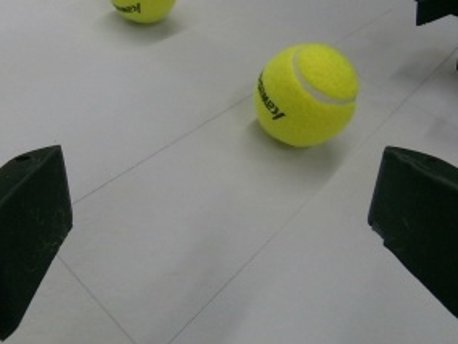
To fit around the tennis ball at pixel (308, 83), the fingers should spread 61 millimetres.
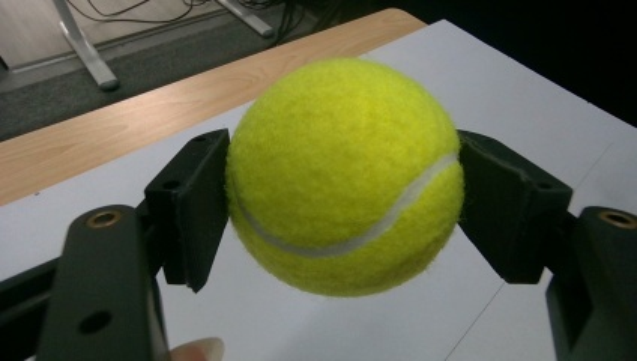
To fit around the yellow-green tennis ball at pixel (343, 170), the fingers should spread 54 millimetres.
